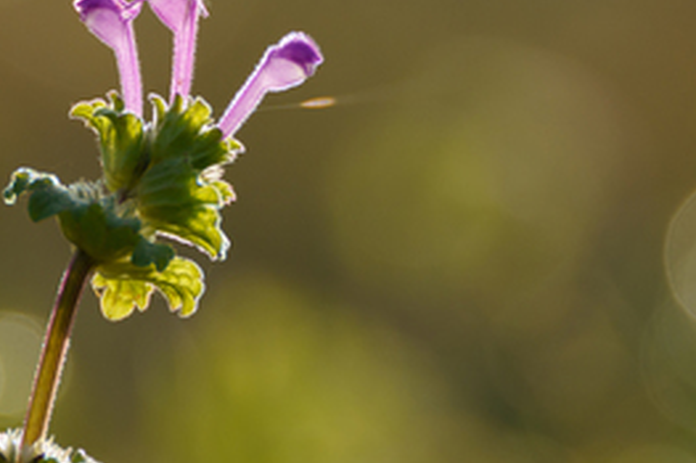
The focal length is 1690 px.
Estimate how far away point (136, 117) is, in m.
0.180
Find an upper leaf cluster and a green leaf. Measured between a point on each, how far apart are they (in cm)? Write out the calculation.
Upper leaf cluster: pixel (141, 202), depth ~ 17.6 cm
Green leaf: pixel (186, 175), depth ~ 17.5 cm
Offset across the image ~ 0.6 cm
Depth offset = 17.6 - 17.5 = 0.1 cm
Distance = sqrt(offset across the image**2 + depth offset**2) = sqrt(0.6**2 + 0.1**2) = 0.6 cm
